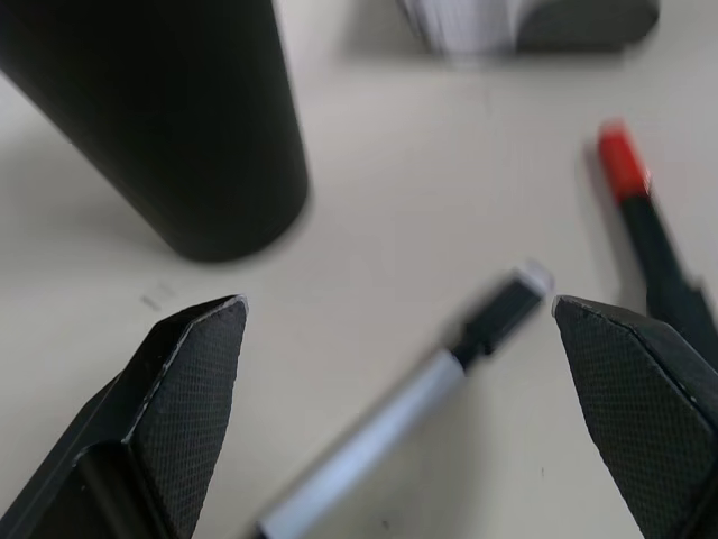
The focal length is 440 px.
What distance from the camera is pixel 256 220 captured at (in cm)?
14.5

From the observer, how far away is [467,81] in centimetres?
19.6

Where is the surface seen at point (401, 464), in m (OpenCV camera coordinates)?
(0.011, 0.051, 0.117)

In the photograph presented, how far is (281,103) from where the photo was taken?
5.15 inches

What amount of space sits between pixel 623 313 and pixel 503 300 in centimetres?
5.4

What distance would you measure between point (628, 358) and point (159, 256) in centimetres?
14.8

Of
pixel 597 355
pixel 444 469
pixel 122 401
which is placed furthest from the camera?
pixel 444 469

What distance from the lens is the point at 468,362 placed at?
12.7 centimetres

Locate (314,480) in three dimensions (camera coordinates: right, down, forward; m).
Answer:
(-0.011, 0.055, 0.117)

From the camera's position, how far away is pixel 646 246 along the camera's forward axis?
140 mm

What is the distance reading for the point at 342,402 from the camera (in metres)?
0.13

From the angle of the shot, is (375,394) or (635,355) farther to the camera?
(375,394)

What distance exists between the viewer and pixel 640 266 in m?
0.14

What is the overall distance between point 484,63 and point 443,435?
16.7 centimetres

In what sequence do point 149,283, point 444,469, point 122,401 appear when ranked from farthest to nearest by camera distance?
point 149,283 → point 444,469 → point 122,401

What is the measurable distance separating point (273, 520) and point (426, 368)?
57 millimetres

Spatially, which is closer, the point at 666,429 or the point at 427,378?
the point at 666,429

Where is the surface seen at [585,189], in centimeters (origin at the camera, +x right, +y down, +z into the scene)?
(8.3, -3.1, 16.0)

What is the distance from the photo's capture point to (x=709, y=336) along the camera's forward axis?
0.12 meters

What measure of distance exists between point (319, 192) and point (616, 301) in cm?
11.0

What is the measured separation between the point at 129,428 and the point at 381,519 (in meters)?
0.08

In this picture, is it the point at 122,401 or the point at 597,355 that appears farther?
the point at 597,355

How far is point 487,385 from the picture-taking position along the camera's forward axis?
0.12 meters
